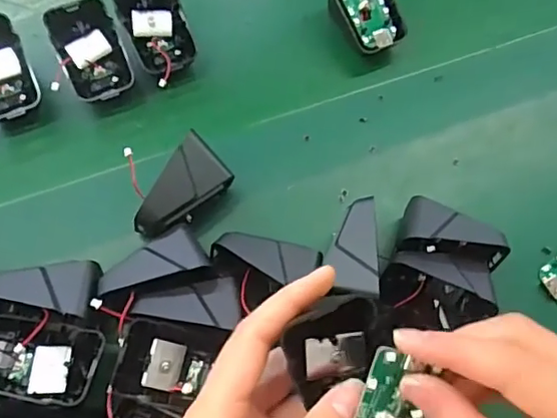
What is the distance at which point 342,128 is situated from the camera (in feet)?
1.348

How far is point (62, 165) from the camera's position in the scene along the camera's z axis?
41.5 cm

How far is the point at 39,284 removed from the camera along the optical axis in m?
0.324

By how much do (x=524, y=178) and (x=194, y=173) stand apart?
0.236m

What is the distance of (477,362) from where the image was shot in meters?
0.207

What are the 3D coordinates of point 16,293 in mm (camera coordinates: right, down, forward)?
(-148, 48, 321)

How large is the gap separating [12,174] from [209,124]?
5.78 inches

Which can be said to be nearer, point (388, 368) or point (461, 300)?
point (388, 368)

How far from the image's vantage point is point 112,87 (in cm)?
41.1

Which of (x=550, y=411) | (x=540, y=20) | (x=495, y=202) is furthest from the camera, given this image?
(x=540, y=20)

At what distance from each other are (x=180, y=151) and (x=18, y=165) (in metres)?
0.143

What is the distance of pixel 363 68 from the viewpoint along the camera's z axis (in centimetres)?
43.3

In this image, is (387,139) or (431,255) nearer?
(431,255)

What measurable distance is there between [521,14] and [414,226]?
0.270 meters

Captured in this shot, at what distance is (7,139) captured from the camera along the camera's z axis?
41.5cm

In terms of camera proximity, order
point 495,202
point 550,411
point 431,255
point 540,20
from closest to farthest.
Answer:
point 550,411 → point 431,255 → point 495,202 → point 540,20

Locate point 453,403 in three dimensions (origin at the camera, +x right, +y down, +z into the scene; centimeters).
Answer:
(6.8, 7.6, 21.3)

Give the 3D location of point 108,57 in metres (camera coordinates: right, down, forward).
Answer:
(-0.124, -0.110, 0.421)

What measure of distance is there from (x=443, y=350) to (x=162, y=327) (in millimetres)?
174

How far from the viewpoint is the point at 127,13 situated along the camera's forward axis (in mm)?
417

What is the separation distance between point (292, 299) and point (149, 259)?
0.122m

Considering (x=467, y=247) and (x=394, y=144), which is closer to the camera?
(x=467, y=247)

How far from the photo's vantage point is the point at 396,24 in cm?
43.3
